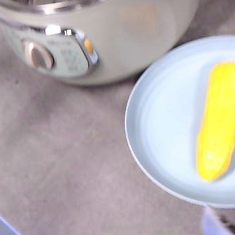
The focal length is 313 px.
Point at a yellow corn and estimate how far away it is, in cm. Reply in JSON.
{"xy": [221, 118], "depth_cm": 31.4}
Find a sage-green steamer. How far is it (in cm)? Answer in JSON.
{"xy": [152, 35], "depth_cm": 33.6}
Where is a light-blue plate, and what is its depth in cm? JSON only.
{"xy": [166, 126], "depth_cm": 36.0}
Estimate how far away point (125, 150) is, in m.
0.37
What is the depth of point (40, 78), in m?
0.44
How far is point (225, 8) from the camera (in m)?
0.41
